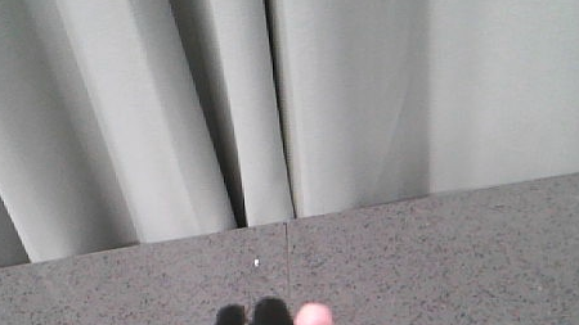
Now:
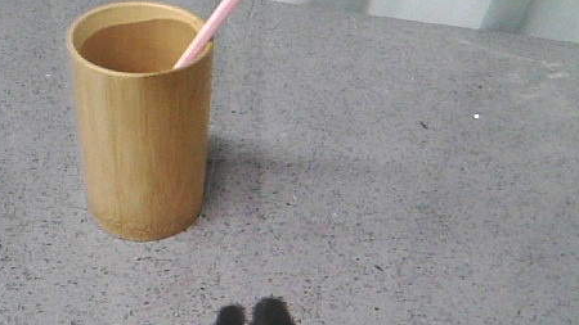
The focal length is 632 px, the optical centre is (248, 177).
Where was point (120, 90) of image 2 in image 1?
out of view
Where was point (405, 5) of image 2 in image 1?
[479, 168]
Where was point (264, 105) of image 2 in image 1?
out of view
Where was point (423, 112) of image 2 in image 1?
out of view
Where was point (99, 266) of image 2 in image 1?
out of view
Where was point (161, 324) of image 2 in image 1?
out of view
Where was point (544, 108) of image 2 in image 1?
out of view
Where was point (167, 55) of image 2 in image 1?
out of view
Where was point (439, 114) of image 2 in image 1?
out of view
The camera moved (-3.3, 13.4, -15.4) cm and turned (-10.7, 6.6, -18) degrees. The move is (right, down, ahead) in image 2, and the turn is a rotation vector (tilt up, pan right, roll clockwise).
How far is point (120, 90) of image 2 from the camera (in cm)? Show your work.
In image 1: out of view, so can't triangulate
Depth ≈ 33.1 cm
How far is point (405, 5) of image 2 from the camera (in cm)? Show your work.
In image 1: (479, 168)
Lens distortion: small
Without the rotation = (479, 168) rotated by (10.7, -6.6, 18) degrees = (412, 112)
Parallax in y = 112 − 5 = 107 px
Pixels from centre = 112 − 177 = -65 px
Depth = (focal length × move down − pixels from centre × move ahead) / parallax = (632 × 13.4 − (-65) × (-15.4)) / 107 = (8468.8 − 1001) / 107 = 7467.8 / 107 = 69.8 cm
